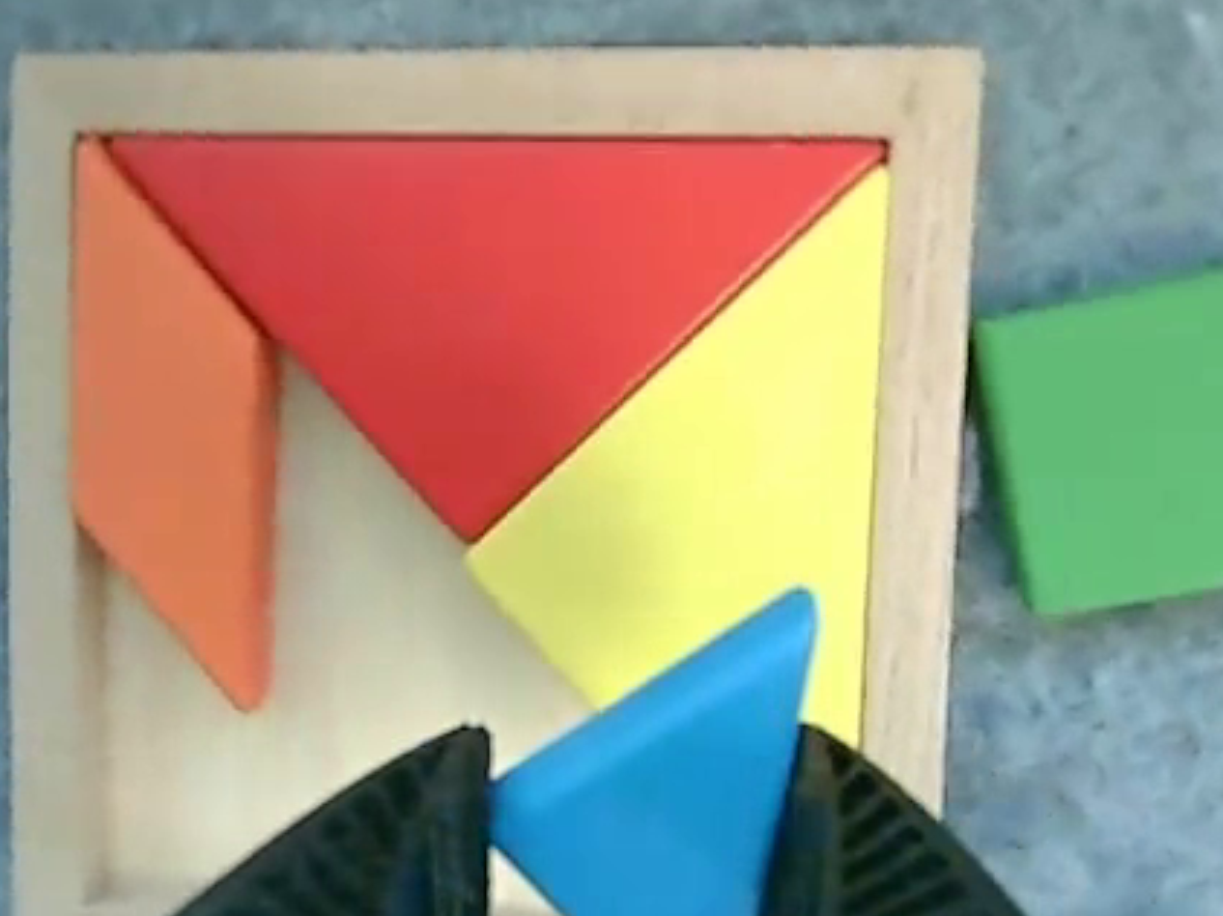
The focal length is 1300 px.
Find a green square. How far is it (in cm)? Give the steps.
Location: (1160, 436)
Edge pixels: (1130, 288), (1187, 595)
Apparent span = sqrt((1187 - 1130)^2 + (595 - 288)^2) = 312 px
Physical span: about 3.5 cm
Depth = focal length * physical span / apparent span = 1300 * 3.5 / 312 = 14.6 cm
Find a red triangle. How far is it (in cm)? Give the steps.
Location: (499, 297)
Edge pixels: (493, 520), (495, 140)
Apparent span = sqrt((495 - 493)^2 + (520 - 140)^2) = 380 px
Physical span: about 4.6 cm
Depth = focal length * physical span / apparent span = 1300 * 4.6 / 380 = 15.7 cm
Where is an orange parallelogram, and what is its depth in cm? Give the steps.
Location: (181, 450)
Edge pixels: (71, 423), (276, 423)
Apparent span = 276 - 71 = 205 px
Physical span: about 2.7 cm
Depth = focal length * physical span / apparent span = 1300 * 2.7 / 205 = 17.1 cm
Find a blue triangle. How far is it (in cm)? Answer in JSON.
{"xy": [670, 769], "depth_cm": 11.3}
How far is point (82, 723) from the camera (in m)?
0.176
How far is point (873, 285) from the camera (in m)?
0.153
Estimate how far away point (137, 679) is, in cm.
17.9
